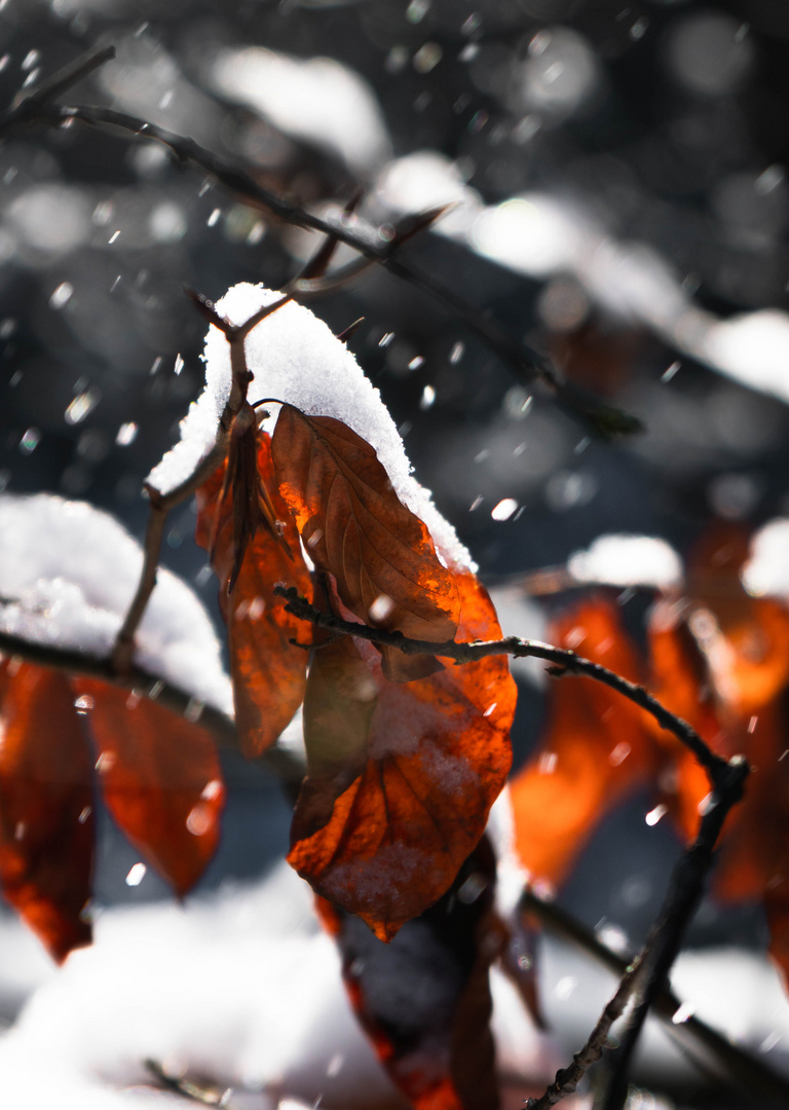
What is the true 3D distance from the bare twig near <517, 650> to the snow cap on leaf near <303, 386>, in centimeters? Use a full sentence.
The distance of the bare twig near <517, 650> from the snow cap on leaf near <303, 386> is about 5.2 cm.

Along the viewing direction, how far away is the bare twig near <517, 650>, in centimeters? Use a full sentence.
From the viewpoint of this photo, the bare twig near <517, 650> is 12.0 cm away.

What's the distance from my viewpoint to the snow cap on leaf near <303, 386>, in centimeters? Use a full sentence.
In this image, the depth of the snow cap on leaf near <303, 386> is roughly 13.3 cm.

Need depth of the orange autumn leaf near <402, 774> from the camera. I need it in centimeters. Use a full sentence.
From the viewpoint of this photo, the orange autumn leaf near <402, 774> is 13.4 cm away.

